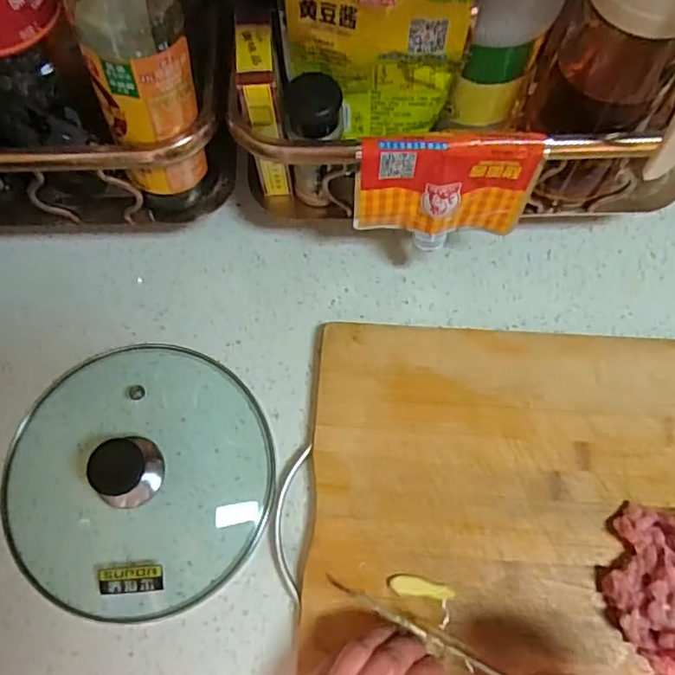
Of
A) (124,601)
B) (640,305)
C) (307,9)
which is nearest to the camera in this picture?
(307,9)

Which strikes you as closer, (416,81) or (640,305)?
(416,81)

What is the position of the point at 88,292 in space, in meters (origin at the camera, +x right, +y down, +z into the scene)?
(-0.212, -0.039, 0.521)

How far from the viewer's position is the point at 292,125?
404 millimetres

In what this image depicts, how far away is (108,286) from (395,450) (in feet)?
0.918

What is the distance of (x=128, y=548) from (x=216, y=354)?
159 millimetres

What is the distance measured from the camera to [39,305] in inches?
20.46

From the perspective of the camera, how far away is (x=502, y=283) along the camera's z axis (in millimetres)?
513

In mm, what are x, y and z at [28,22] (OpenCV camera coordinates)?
(-173, -176, 342)

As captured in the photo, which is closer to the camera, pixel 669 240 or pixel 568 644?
pixel 568 644

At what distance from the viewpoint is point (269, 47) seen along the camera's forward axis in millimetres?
377

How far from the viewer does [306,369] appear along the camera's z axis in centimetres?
49.3

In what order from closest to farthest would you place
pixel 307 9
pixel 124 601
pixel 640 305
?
pixel 307 9, pixel 124 601, pixel 640 305

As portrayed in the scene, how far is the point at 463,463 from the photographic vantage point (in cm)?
44.9

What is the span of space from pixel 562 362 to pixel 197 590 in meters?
0.321

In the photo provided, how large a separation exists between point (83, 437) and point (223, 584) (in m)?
0.158

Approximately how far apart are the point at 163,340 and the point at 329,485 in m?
0.183

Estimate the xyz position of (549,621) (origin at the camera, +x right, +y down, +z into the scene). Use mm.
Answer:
(144, 193, 413)

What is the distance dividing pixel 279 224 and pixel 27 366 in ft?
0.790

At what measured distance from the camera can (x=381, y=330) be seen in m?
0.480

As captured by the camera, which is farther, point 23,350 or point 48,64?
point 23,350

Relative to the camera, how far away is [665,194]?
1.580 feet

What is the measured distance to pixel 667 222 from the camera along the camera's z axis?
0.527m
